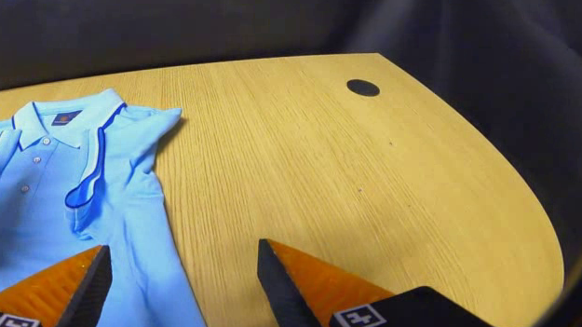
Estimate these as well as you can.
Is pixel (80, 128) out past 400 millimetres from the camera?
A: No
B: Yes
A
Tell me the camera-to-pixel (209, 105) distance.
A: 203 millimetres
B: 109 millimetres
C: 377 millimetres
C
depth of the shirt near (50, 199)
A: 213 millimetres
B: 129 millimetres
A
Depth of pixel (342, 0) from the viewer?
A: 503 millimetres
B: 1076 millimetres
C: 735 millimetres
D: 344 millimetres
A
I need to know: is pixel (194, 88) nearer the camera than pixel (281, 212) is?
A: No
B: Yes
A
